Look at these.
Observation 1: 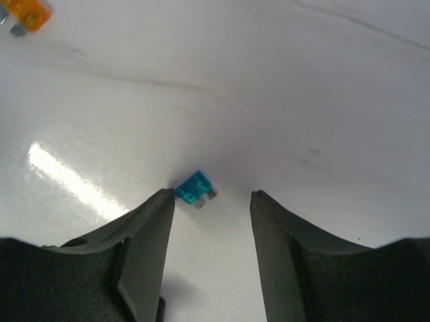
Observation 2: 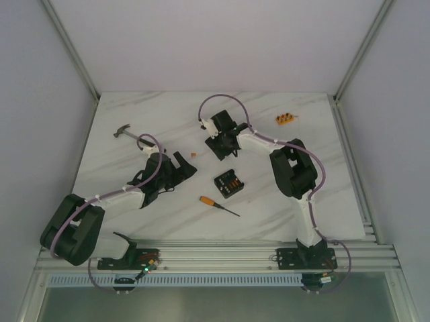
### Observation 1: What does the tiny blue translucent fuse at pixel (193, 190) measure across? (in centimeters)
1.8 cm.

